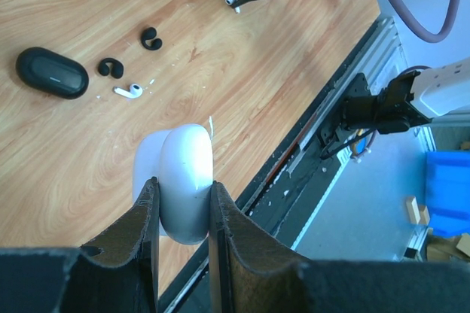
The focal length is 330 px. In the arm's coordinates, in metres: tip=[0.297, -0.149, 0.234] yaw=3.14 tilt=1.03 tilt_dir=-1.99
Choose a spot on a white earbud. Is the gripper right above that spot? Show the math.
White earbud: pixel (134, 92)
Going straight down, the gripper lands at: (67, 166)
Offset right in the image ≈ 0.070 m
Offset up in the image ≈ 0.082 m
Image right, in the arm's axes = (cos(yaw), sin(yaw)) = (cos(3.14), sin(3.14)) = (-1.000, 0.002)
Image up, in the arm's axes = (-sin(yaw), cos(yaw)) = (-0.002, -1.000)
Move = offset right · image right + offset up · image up = 0.070 · (-1.000, 0.002) + 0.082 · (-0.002, -1.000) = (-0.070, -0.082) m
New position = tip + move = (0.297, -0.149) + (-0.070, -0.082) = (0.227, -0.231) m
Length of the move = √((-0.070)² + (-0.082)²) = 0.108 m
Lined up (within 0.02 m)? 0.108 ≥ 0.02, so no
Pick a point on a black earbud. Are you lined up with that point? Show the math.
Black earbud: pixel (117, 71)
Going straight down, the gripper lands at: (67, 166)
Offset right in the image ≈ 0.048 m
Offset up in the image ≈ 0.103 m
Image right, in the arm's axes = (cos(yaw), sin(yaw)) = (cos(3.14), sin(3.14)) = (-1.000, 0.002)
Image up, in the arm's axes = (-sin(yaw), cos(yaw)) = (-0.002, -1.000)
Move = offset right · image right + offset up · image up = 0.048 · (-1.000, 0.002) + 0.103 · (-0.002, -1.000) = (-0.048, -0.103) m
New position = tip + move = (0.297, -0.149) + (-0.048, -0.103) = (0.249, -0.252) m
Length of the move = √((-0.048)² + (-0.103)²) = 0.114 m
Lined up (within 0.02 m)? 0.114 ≥ 0.02, so no
